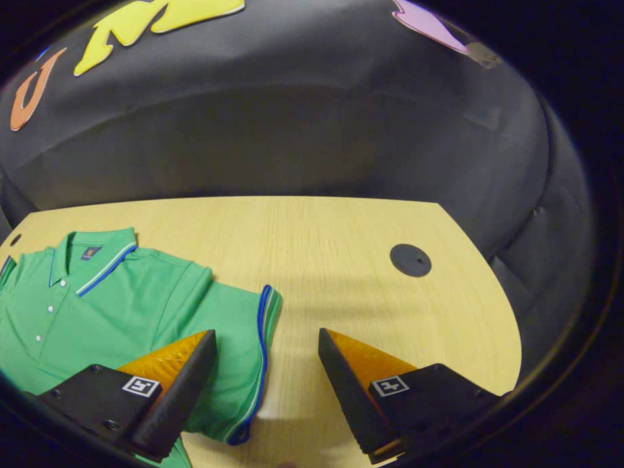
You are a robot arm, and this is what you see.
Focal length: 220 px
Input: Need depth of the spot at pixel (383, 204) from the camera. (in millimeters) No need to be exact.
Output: roughly 331 mm
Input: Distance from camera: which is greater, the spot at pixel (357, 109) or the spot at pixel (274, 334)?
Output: the spot at pixel (357, 109)
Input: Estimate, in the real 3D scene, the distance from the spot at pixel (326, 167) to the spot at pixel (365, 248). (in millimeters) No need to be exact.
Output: roughly 150 mm
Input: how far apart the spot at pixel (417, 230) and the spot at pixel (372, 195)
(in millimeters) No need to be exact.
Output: roughly 109 mm
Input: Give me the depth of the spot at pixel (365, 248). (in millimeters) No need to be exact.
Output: roughly 244 mm
